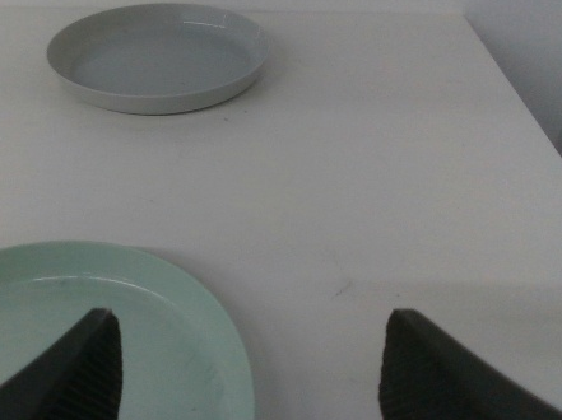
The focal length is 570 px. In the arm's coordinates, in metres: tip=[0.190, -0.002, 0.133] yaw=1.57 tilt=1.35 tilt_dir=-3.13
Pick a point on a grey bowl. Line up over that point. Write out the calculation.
Grey bowl: pixel (157, 57)
Spot straight below the gripper: below the picture
Offset right in the picture: about -0.071 m
Offset up in the picture: about 0.418 m
Picture right, in the arm's axes = (cos(yaw), sin(yaw)) = (cos(1.57), sin(1.57)) = (0.001, 1.000)
Picture up, in the arm's axes = (-sin(yaw), cos(yaw)) = (-1.000, 0.001)
Move = offset right * picture right + offset up * picture up = -0.071 * (0.001, 1.000) + 0.418 * (-1.000, 0.001) = (-0.418, -0.071) m
Target = tip + move = (0.190, -0.002) + (-0.418, -0.071) = (-0.228, -0.073) m
Length of the move = sqrt((-0.418)^2 + (-0.071)^2) = 0.424 m
Lined up before the move (within 0.02 m)? 0.424 >= 0.02, so no
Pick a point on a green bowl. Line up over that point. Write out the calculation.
Green bowl: pixel (8, 334)
Spot straight below the gripper: below the picture
Offset right in the picture: about -0.112 m
Offset up in the picture: about 0.109 m
Picture right, in the arm's axes = (cos(yaw), sin(yaw)) = (cos(1.57), sin(1.57)) = (0.001, 1.000)
Picture up, in the arm's axes = (-sin(yaw), cos(yaw)) = (-1.000, 0.001)
Move = offset right * picture right + offset up * picture up = -0.112 * (0.001, 1.000) + 0.109 * (-1.000, 0.001) = (-0.109, -0.112) m
Target = tip + move = (0.190, -0.002) + (-0.109, -0.112) = (0.081, -0.114) m
Length of the move = sqrt((-0.109)^2 + (-0.112)^2) = 0.156 m
Lined up before the move (within 0.02 m)? 0.156 >= 0.02, so no
